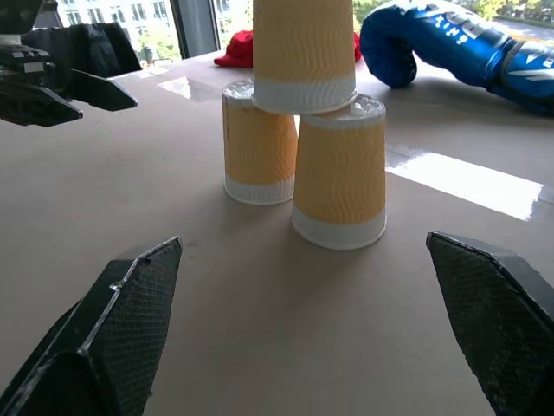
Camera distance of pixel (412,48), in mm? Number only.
418
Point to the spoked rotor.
not in this picture
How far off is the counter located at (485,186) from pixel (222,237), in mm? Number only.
210
